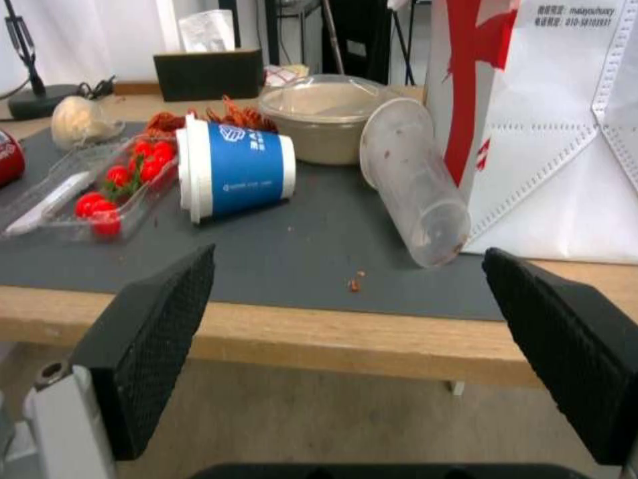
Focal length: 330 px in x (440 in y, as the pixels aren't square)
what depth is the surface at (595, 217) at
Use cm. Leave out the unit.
28.1

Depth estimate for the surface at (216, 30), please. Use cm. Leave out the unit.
72.5

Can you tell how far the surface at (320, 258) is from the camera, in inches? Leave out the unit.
12.9

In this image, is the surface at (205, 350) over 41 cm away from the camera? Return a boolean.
False

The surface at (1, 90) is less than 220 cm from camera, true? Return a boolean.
True

